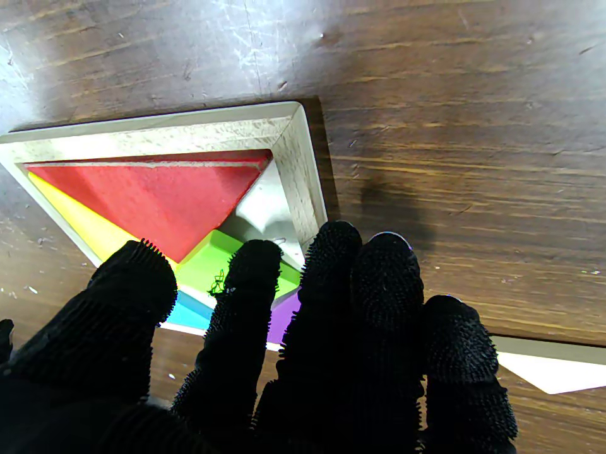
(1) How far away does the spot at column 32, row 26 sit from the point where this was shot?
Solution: 0.117 metres
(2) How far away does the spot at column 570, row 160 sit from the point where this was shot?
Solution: 0.100 metres
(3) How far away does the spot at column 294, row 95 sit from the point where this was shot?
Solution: 0.109 metres
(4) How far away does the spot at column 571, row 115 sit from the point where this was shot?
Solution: 0.093 metres
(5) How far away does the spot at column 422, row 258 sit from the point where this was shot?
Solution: 0.142 metres
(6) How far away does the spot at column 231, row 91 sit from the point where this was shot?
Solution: 0.114 metres
